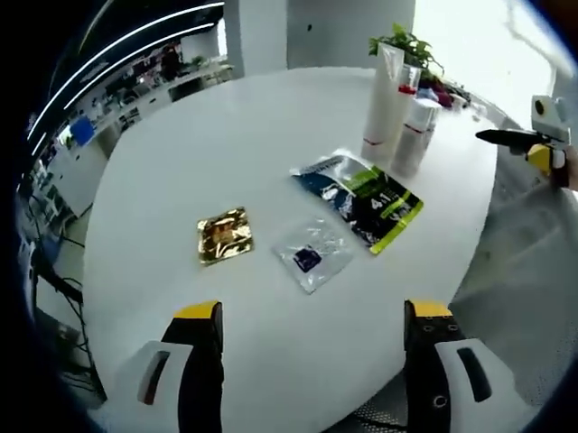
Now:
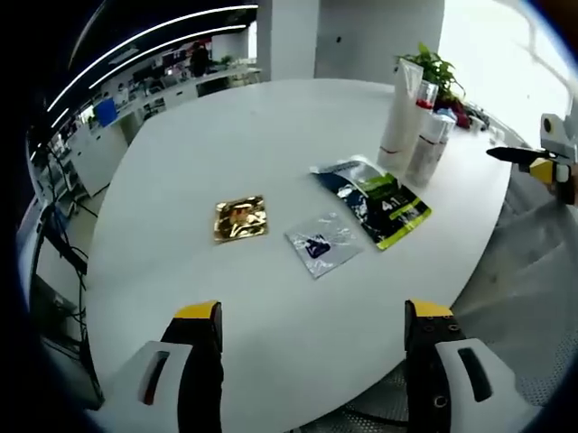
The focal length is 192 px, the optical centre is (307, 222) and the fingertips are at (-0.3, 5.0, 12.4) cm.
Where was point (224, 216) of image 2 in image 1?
[207, 236]
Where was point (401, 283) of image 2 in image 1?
[397, 287]
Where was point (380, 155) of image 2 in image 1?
[364, 147]
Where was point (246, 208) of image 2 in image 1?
[228, 224]
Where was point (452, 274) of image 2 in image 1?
[448, 269]
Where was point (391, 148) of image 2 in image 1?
[375, 139]
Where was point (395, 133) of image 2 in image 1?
[378, 123]
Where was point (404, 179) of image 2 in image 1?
[390, 171]
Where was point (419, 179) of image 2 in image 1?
[407, 170]
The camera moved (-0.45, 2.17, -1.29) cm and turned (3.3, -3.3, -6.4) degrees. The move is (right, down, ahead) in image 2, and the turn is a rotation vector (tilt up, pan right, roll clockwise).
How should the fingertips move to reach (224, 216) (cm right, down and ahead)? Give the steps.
Match in image 1: (207, 236)
Lens distortion: small
Corrected for the turn = (207, 236) rotated by (-3.3, 3.3, 6.4) degrees = (219, 236)
Parallax in y = 236 - 216 = 20 px
Pixels from centre = 236 - 222 = 14 px
Depth = (focal length * move down - pixels from centre * move ahead) / parallax = (192 * 2.17 - 14 * (-1.29)) / 20 = (416.64 - (-18.06)) / 20 = 434.7 / 20 = 21.7 cm
Right of the camera ~ -10.1 cm
Down from the camera ~ -0.6 cm
Offset = (right, down, depth) - fingertips = (-10.1, -0.6, 21.7) - (-0.3, 5.0, 12.4) = (-9.8, -5.6, 9.3) cm
If I closed now, would that point be between the fingertips? no
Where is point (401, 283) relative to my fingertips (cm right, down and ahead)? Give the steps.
Match in image 1: (397, 287)
Lens distortion: large, but it has little effect on this depth
Corrected for the turn = (397, 287) rotated by (-3.3, 3.3, 6.4) degrees = (404, 313)
Parallax in y = 313 - 283 = 30 px
Pixels from centre = 313 - 222 = 91 px
Depth = (focal length * move down - pixels from centre * move ahead) / parallax = (192 * 2.17 - 91 * (-1.29)) / 30 = (416.64 - (-117.39)) / 30 = 534.03 / 30 = 17.8 cm
Right of the camera ~ 10.0 cm
Down from the camera ~ 6.5 cm
Offset = (right, down, depth) - fingertips = (10.0, 6.5, 17.8) - (-0.3, 5.0, 12.4) = (10.3, 1.5, 5.4) cm
If I closed now, would that point be between the fingertips? no
